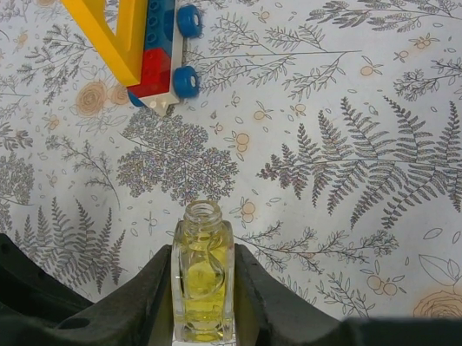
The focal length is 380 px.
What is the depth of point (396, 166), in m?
0.26
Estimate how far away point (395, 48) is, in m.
0.28
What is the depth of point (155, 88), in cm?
31.2
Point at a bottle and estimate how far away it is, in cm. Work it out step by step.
Location: (203, 233)
Opposite edges: (202, 200), (202, 342)
Size in the image = 342 - 200 = 142 px
Actual size ~ 4.8 cm
Distance from the camera = focal length * actual size / size in the image = 380 * 4.8 / 142 = 12.8 cm
